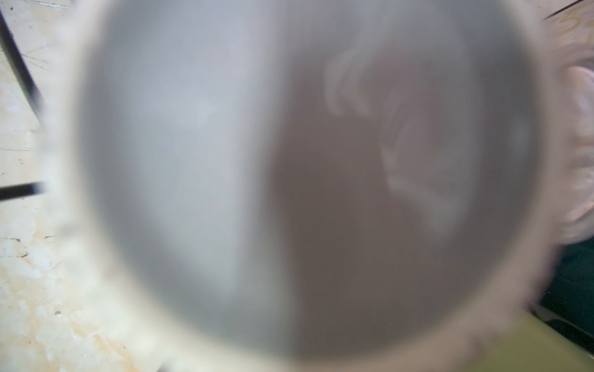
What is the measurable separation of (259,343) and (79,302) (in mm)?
175

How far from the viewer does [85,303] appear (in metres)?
0.15

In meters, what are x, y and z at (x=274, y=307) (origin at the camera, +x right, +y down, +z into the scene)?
(-0.010, 0.043, 0.076)

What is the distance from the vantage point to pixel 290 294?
0.520 ft

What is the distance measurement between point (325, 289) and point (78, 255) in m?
0.18

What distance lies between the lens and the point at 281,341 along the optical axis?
15.8 centimetres

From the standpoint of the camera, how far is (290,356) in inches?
6.26

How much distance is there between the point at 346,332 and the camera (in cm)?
15.6

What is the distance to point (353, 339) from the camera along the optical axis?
15.3 centimetres

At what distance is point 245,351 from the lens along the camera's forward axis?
0.520ft

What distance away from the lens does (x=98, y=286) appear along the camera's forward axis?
0.15 metres

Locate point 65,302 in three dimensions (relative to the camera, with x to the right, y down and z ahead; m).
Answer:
(-0.168, 0.080, 0.148)

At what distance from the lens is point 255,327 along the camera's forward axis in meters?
0.16

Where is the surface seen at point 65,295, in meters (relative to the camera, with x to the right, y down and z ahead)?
(-0.168, 0.076, 0.148)
